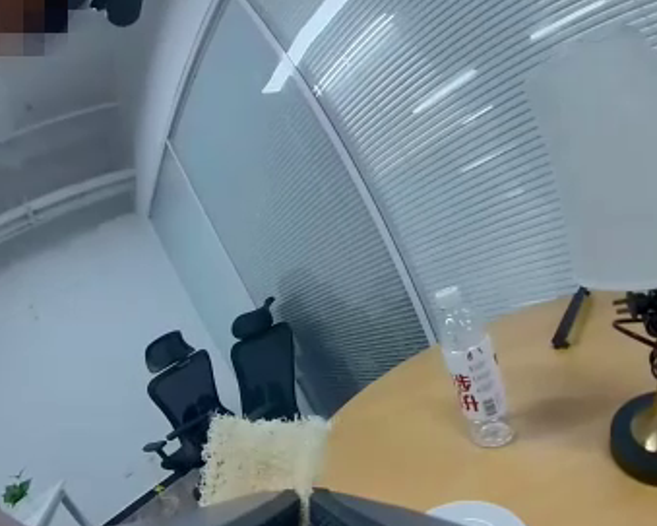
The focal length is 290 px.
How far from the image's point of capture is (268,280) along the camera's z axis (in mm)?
1683

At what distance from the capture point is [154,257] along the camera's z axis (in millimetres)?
2682

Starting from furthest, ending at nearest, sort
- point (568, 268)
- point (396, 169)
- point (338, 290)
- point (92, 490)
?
point (92, 490) → point (338, 290) → point (396, 169) → point (568, 268)

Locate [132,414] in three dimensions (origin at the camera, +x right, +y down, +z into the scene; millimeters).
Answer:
(-1816, 1284, 2098)

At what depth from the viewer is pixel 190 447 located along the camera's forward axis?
140.0 centimetres

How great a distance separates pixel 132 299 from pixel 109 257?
0.48 meters

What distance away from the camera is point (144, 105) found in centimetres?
190.6

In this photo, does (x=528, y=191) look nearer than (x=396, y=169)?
Yes

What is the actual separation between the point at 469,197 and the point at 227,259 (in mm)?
1526

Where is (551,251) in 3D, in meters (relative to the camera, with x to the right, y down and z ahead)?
(0.588, -0.062, 0.699)

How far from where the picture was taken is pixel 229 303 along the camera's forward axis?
212.5 centimetres

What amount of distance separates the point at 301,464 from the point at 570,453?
0.36 metres

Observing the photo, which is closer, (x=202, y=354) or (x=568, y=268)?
(x=568, y=268)

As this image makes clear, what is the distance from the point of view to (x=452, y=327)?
13.28 inches

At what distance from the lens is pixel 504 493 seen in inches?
9.37

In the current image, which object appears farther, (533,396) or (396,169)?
(396,169)

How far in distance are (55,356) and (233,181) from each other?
7.294 feet

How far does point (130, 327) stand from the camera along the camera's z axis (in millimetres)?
2355

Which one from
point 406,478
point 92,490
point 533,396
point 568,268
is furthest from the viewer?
point 92,490

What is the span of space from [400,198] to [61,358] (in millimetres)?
2896

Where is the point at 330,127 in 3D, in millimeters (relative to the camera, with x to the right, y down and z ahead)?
(9, -490, 1068)

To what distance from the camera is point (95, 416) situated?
1910 mm

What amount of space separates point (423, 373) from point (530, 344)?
0.25 metres
